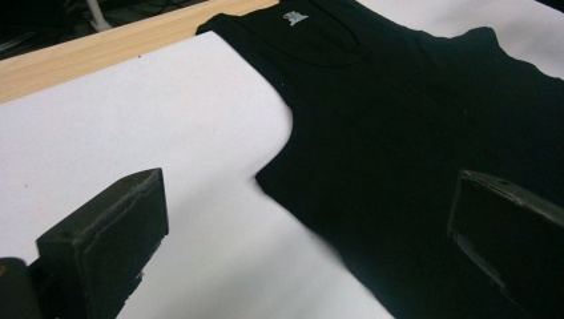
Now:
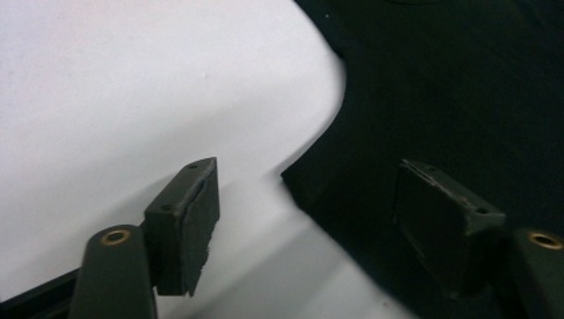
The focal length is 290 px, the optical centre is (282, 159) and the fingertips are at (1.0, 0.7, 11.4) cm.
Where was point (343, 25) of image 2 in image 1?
[293, 89]
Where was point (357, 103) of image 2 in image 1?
[298, 134]
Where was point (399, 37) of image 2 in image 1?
[330, 91]
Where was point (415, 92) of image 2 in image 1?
[337, 124]
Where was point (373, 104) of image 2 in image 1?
[308, 134]
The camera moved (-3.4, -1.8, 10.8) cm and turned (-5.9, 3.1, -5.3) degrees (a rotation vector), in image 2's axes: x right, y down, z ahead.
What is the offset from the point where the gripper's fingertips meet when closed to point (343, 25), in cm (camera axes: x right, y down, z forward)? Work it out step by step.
Match in image 1: (293, 89)
Lens distortion: small
With the camera's turn undone = (293, 89) rotated by (5.9, -3.1, 5.3) degrees = (285, 57)
Parallax in x = 285 - 343 = -58 px
Pixels from centre = 285 - 282 = 3 px
Depth = (focal length × move right - pixels from centre × move ahead) / parallax = (290 × (-3.4) - 3 × 10.8) / (-58) = (-986 - 32.4) / (-58) = -1018.4 / (-58) = 17.6 cm
Right of the camera = (x - centre x) × depth / focal length = (343 - 282) × 17.6 / 290 = 3.7 cm
Down from the camera = (y - centre y) × depth / focal length = (25 - 159) × 17.6 / 290 = -8.1 cm
From the fingertips = (right, down, depth) - fingertips = (3.7, -8.1, 17.6) - (1.0, 0.7, 11.4) = (2.7, -8.8, 6.2) cm
Between the fingers? no
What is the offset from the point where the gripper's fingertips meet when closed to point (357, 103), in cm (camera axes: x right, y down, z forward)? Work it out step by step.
Match in image 1: (298, 134)
Lens distortion: small
With the camera's turn undone = (298, 134) rotated by (5.9, -3.1, 5.3) degrees = (286, 105)
Parallax in x = 286 - 357 = -71 px
Pixels from centre = 286 - 282 = 4 px
Depth = (focal length × move right - pixels from centre × move ahead) / parallax = (290 × (-3.4) - 4 × 10.8) / (-71) = (-986 - 43.2) / (-71) = -1029.2 / (-71) = 14.5 cm
Right of the camera = (x - centre x) × depth / focal length = (357 - 282) × 14.5 / 290 = 3.8 cm
Down from the camera = (y - centre y) × depth / focal length = (103 - 159) × 14.5 / 290 = -2.8 cm
From the fingertips = (right, down, depth) - fingertips = (3.8, -2.8, 14.5) - (1.0, 0.7, 11.4) = (2.8, -3.5, 3.1) cm
Between the fingers? no
